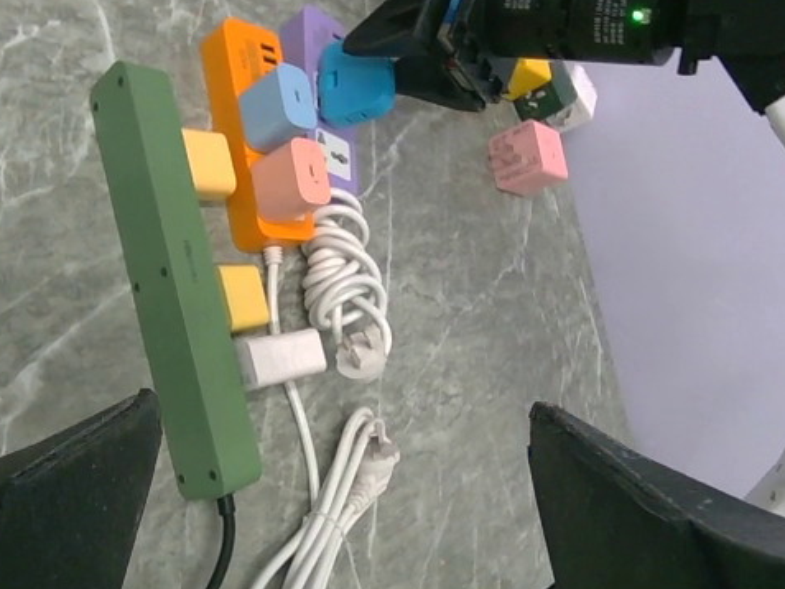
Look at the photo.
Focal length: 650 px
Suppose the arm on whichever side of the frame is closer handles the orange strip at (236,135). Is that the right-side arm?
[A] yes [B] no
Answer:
B
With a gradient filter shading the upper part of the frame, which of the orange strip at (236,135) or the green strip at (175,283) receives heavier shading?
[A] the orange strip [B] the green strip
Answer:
A
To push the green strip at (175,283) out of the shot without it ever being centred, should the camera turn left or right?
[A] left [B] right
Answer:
B
